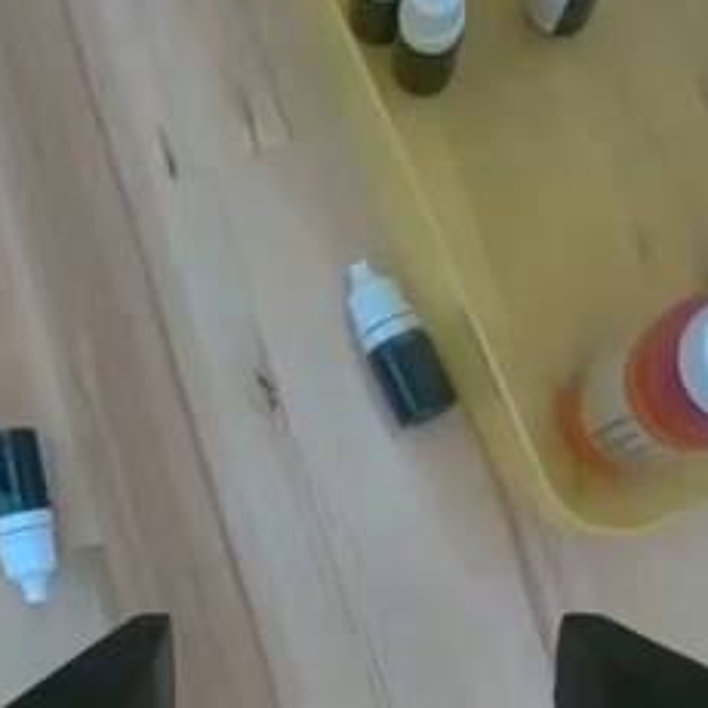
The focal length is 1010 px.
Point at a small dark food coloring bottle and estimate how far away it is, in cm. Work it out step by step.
Pixel: (401, 352)
Edge pixels: (358, 263), (430, 416)
Size in the image = √((430 − 358)² + (416 − 263)²) = 169 px
Physical size ≈ 4.9 cm
Depth = focal length × physical size / size in the image = 1010 × 4.9 / 169 = 29.3 cm
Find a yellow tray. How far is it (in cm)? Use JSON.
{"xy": [620, 146], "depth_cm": 29.6}
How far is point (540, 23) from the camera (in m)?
0.294
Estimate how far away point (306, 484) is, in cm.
29.0
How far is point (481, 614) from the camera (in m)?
0.286
